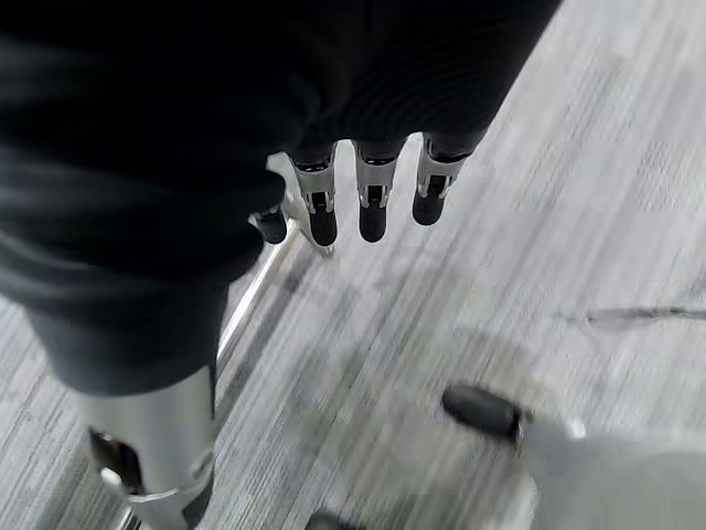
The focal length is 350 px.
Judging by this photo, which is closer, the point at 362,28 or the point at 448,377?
the point at 362,28

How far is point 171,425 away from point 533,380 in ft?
2.066

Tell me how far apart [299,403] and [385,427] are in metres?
0.163

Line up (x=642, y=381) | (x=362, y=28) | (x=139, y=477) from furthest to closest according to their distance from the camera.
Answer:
(x=642, y=381) → (x=139, y=477) → (x=362, y=28)

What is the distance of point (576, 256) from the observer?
595 millimetres

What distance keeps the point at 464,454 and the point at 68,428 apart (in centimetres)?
73.0

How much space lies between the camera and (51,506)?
0.643 metres

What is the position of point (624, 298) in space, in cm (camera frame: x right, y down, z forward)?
(47.2, 2.7, 56.9)

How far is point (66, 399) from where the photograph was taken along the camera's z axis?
0.682 m

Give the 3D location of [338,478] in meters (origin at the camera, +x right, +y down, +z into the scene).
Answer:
(0.003, 0.343, 0.609)

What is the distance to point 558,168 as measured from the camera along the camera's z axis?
0.629m

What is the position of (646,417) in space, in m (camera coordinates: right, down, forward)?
(0.480, 0.210, 0.534)

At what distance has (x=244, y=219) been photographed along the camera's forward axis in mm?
61

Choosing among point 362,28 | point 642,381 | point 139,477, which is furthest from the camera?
point 642,381

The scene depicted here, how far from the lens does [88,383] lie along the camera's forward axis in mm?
63

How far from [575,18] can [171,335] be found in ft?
3.137

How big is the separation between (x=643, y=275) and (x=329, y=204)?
25.09 inches

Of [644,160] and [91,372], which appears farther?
[644,160]

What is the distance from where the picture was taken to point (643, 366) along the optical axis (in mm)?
547

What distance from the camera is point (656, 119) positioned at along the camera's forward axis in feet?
1.992

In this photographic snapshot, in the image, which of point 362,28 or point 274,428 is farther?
point 274,428

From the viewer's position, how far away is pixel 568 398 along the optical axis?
1.840ft

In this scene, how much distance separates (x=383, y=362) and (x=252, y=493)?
34.1 centimetres
